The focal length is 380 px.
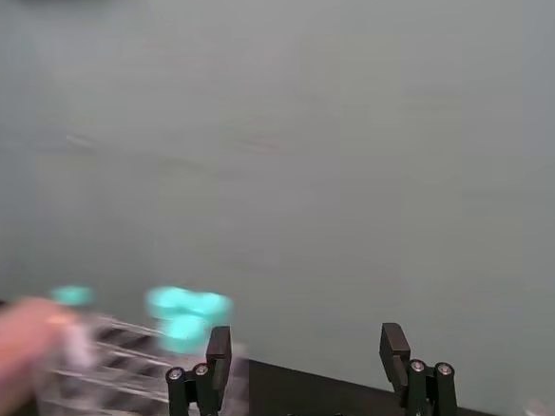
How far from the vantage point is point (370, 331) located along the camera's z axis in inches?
27.38

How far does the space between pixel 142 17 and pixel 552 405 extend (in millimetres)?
745

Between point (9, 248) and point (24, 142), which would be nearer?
point (24, 142)

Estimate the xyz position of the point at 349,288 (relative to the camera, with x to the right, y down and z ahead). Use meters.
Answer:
(0.130, 0.146, 0.681)

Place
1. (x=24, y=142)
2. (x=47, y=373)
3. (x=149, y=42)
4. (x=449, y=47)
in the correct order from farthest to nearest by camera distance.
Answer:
(x=24, y=142), (x=149, y=42), (x=449, y=47), (x=47, y=373)

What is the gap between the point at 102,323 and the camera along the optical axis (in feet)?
1.26

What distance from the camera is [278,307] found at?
0.73 m

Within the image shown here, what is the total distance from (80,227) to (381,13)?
725 millimetres

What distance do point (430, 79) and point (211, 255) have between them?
0.49m

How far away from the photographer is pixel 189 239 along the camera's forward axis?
2.440ft

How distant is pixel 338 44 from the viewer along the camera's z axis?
1.856 feet

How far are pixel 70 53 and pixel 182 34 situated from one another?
9.42 inches

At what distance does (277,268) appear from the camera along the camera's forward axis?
0.71 m

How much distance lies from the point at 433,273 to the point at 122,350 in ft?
1.61

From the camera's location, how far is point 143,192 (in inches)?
29.16

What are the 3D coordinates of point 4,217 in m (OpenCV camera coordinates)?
(-0.644, 0.023, 0.876)

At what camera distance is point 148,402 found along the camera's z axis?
0.33 metres

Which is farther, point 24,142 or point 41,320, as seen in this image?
point 24,142

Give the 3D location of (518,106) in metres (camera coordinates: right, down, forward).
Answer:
(0.344, -0.145, 0.526)

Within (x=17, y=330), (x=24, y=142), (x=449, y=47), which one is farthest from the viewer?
(x=24, y=142)

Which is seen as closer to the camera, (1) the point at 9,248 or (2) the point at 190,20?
(2) the point at 190,20

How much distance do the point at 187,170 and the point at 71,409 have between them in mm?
436

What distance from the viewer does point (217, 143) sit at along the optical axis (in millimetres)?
667
